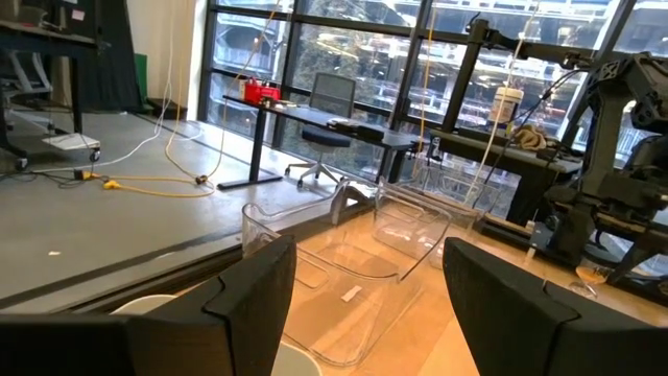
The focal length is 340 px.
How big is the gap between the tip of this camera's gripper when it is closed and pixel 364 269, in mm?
392

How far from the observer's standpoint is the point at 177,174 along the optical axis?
3123mm

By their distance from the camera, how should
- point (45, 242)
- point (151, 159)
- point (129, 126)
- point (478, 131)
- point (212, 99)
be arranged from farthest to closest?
point (212, 99) > point (129, 126) > point (151, 159) > point (45, 242) > point (478, 131)

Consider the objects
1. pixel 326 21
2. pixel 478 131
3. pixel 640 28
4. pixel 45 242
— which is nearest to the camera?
pixel 478 131

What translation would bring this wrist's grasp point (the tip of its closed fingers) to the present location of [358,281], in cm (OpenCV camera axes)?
(0.8, 5.8, 17.9)

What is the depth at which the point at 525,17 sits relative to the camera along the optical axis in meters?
2.979

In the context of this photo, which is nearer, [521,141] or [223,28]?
[521,141]

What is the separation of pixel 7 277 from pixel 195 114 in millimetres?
3847

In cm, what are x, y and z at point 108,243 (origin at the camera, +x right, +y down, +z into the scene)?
(-131.3, 30.1, 191.7)

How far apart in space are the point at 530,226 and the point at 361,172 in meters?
2.844

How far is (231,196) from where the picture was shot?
2.927 meters

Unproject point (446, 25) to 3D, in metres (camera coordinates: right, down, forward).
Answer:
(1.074, -1.632, 3.306)

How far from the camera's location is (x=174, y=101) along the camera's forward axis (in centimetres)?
498.1

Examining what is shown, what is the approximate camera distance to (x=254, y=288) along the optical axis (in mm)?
70

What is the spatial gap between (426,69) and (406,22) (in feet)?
1.709

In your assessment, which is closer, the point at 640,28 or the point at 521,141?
the point at 521,141

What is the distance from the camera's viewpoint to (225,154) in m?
4.015

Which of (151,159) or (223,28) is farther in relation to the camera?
(223,28)

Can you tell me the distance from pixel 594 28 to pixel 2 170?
4.753 meters

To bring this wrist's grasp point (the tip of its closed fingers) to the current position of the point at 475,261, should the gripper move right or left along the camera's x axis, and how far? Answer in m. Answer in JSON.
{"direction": "right", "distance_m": 0.025}

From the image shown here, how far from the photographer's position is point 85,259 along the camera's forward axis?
1.748 m

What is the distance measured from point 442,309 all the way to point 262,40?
4.476m

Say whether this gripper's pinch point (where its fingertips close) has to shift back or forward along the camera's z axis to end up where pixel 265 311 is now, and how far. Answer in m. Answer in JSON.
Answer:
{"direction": "back", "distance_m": 0.033}

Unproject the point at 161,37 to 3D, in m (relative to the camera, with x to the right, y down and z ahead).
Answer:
(-2.527, -2.215, 4.807)

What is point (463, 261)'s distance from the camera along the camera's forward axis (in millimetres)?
91

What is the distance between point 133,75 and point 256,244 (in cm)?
542.8

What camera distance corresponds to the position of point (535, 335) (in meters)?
0.063
